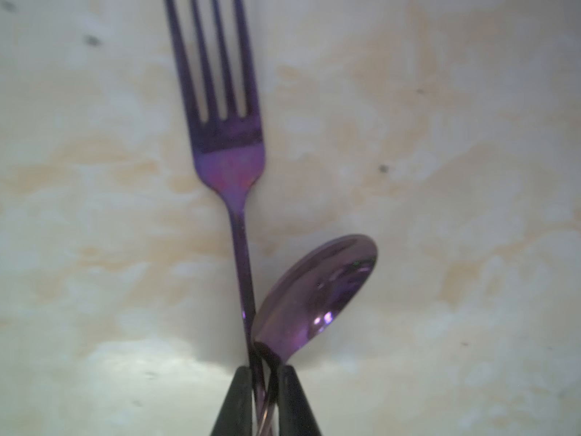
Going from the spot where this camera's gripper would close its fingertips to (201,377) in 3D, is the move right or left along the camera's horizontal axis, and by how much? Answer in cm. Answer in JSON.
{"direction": "left", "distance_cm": 2.7}

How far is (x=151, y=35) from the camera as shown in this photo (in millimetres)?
69

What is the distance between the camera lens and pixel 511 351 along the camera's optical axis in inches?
4.54

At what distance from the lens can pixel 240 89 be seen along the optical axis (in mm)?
76

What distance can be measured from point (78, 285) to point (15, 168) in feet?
0.129

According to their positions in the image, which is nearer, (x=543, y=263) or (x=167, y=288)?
(x=167, y=288)

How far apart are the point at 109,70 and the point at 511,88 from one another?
5.14 inches

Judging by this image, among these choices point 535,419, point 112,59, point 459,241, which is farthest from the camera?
point 535,419

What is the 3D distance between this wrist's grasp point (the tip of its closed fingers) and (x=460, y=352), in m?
0.082

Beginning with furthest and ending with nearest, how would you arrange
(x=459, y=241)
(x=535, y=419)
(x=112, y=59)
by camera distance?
(x=535, y=419) → (x=459, y=241) → (x=112, y=59)

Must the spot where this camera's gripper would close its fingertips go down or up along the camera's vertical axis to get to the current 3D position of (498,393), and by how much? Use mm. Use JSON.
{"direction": "down", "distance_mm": 23}

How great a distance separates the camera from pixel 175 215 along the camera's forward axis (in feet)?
0.259

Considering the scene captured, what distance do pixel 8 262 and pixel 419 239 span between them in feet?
0.474

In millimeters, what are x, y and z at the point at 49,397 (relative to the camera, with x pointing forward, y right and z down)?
(84, -92, 64)

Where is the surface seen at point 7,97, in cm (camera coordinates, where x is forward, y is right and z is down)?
(6.5, -8.3, -3.3)

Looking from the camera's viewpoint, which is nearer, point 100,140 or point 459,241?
point 100,140

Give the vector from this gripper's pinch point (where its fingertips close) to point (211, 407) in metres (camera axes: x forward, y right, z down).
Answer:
(0.000, -0.024, 0.018)

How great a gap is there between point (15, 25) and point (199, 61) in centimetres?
5.0

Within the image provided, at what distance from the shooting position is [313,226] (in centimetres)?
8.8

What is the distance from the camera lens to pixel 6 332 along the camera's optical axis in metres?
0.076

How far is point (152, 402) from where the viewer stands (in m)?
0.090

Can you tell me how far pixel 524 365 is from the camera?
4.66 inches

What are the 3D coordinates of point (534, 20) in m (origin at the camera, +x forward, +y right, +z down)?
(0.089, 0.079, -0.060)

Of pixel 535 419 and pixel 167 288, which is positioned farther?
pixel 535 419

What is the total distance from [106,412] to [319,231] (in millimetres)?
106

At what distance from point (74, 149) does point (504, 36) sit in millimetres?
142

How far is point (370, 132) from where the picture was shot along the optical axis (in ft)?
0.282
